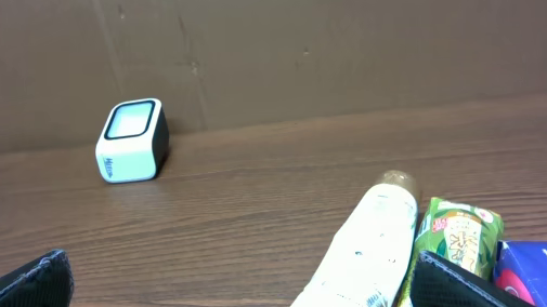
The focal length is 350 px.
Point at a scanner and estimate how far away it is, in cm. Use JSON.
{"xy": [131, 141], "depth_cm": 51.5}
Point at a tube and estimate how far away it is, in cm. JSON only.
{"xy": [362, 266], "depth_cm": 26.8}
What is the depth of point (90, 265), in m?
0.380
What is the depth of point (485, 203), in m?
0.354
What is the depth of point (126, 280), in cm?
35.0
